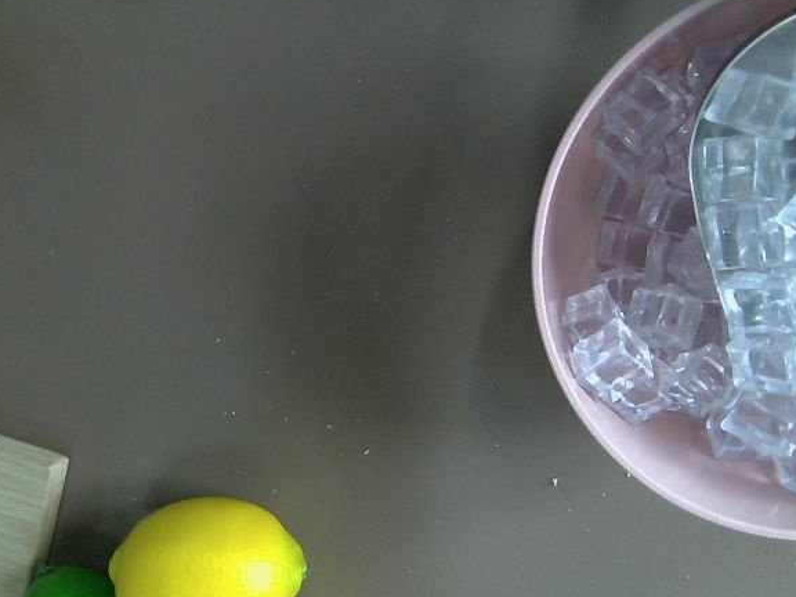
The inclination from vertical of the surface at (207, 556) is 49 deg.
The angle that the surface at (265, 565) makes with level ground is 56 deg.
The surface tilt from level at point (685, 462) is 74 deg.
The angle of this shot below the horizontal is 82 deg.
